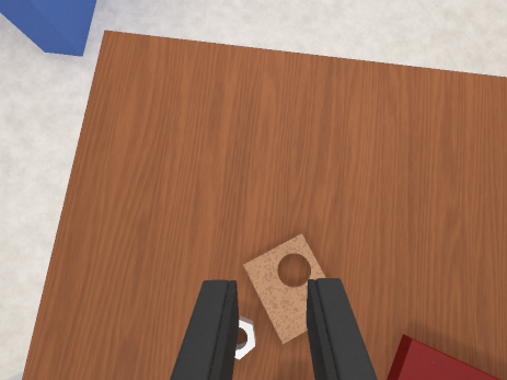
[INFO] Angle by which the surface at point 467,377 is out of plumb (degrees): 90
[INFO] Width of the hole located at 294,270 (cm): 3.4
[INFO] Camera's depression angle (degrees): 78
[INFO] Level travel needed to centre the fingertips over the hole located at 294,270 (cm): 2.6
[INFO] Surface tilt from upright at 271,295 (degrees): 90
